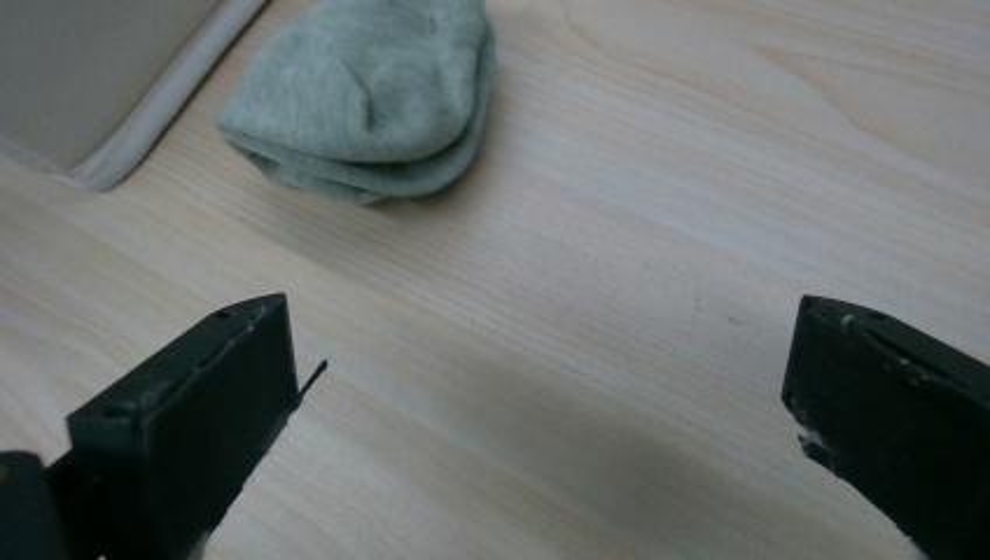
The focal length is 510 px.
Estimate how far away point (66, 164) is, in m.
0.161
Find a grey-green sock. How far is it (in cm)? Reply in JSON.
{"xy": [351, 115], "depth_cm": 11.9}
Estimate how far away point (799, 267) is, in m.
0.134
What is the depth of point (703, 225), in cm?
14.1
